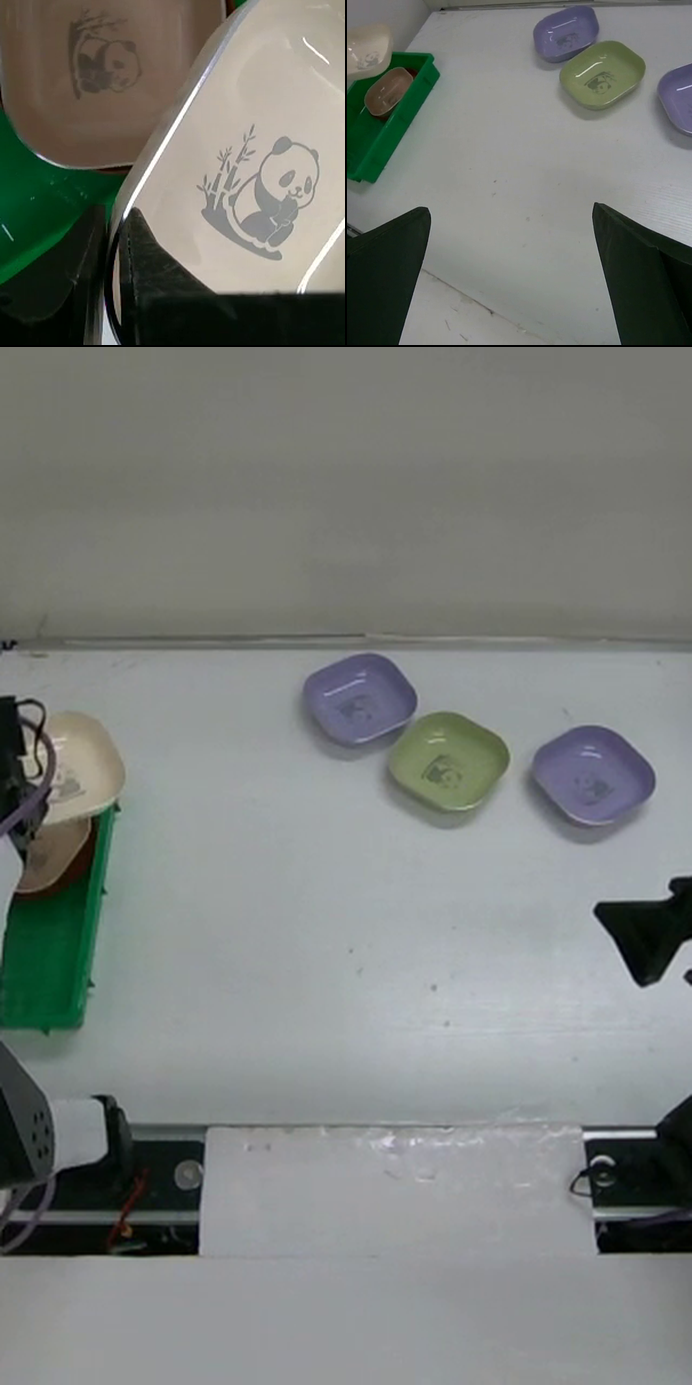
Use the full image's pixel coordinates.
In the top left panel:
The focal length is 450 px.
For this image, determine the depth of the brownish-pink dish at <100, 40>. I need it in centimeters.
Approximately 29.4 centimeters.

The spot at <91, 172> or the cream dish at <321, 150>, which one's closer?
the cream dish at <321, 150>

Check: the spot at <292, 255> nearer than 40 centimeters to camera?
Yes.

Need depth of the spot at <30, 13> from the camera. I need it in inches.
About 10.4 inches from the camera.

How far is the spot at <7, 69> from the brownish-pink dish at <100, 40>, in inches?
About 2.7 inches apart.

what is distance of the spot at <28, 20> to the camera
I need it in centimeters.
Approximately 26.5 centimeters.

